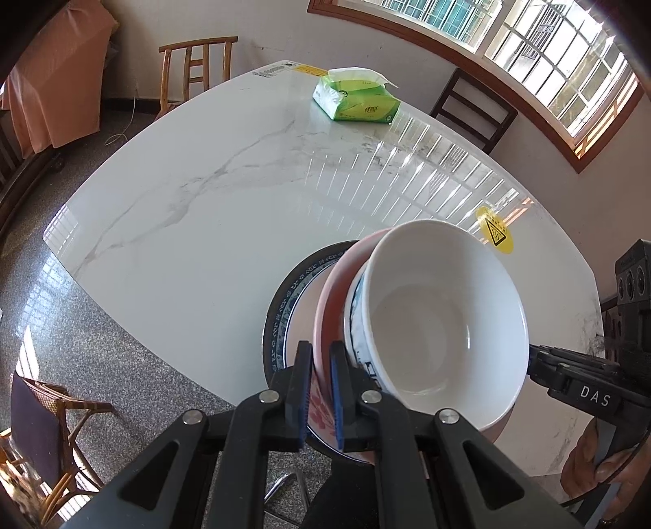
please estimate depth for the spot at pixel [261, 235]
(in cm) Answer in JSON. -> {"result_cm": 24.2}
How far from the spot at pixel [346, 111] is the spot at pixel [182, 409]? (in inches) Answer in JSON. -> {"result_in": 38.4}
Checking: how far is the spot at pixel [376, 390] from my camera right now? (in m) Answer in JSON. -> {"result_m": 0.082}
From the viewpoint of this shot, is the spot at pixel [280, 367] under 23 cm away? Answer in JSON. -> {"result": true}
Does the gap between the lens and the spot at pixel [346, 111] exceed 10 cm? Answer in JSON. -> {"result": true}
